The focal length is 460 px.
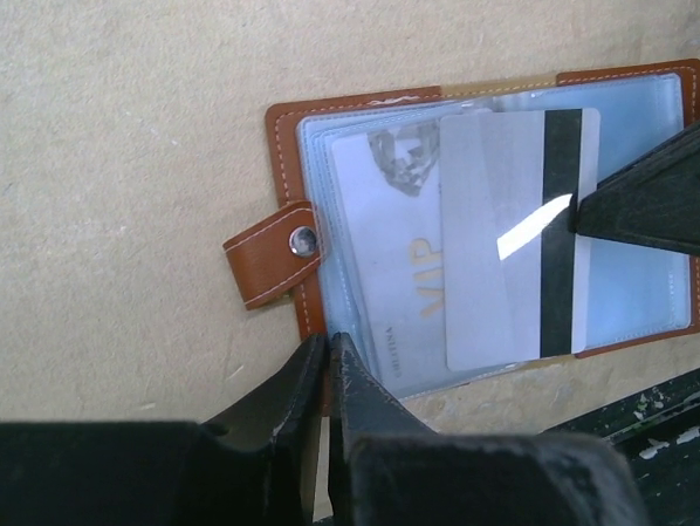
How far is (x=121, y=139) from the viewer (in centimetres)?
13.4

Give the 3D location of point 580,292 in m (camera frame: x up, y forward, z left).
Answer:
(-0.011, 0.162, -0.082)

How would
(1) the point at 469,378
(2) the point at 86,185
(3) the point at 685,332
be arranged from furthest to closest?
(3) the point at 685,332
(1) the point at 469,378
(2) the point at 86,185

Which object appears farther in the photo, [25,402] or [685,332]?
[685,332]

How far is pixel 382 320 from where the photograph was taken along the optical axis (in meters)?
0.151

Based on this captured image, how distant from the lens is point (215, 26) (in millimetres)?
135

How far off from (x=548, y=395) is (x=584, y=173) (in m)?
0.085

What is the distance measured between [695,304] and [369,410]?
17.0 centimetres

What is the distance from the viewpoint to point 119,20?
130mm

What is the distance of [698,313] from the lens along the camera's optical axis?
7.24 inches

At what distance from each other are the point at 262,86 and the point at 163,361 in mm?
92

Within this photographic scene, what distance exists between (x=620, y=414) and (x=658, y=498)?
0.139ft

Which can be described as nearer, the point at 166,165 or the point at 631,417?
the point at 166,165

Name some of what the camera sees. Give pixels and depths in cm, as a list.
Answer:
- card holder [289, 135]: 14.1 cm

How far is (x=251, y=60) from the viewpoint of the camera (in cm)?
13.9

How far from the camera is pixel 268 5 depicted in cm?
13.8

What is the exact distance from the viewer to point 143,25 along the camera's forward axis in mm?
132

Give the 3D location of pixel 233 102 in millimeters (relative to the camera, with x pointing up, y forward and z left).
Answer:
(49, 139, 36)
